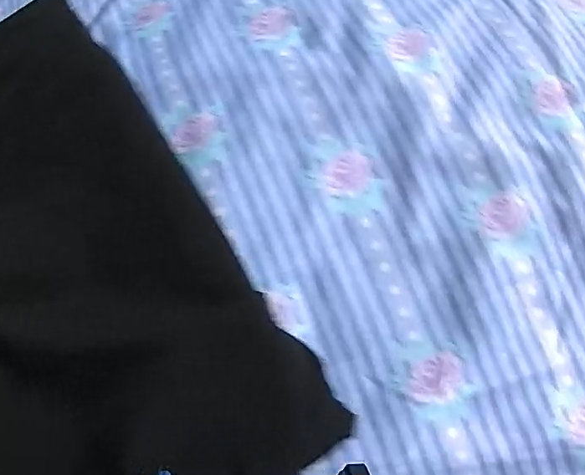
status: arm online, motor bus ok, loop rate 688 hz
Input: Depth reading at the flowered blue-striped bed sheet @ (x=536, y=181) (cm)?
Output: 19.9 centimeters
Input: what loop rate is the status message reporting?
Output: 688 hz
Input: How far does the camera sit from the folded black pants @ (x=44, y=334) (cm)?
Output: 19.0 centimeters
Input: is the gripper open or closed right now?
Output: can't really tell, since only tiny bits at the bottom edge of the photo might be the gripper.
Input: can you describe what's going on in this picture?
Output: a piece of black fabric, maybe some clothing, is lying on the left over a light blue striped sheet. the sheet has pink flowers with teal leaves printed on it and looks a bit wrinkled. a couple of small dark tips just peek in at the bottom edge.
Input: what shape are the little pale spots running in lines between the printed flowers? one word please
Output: round
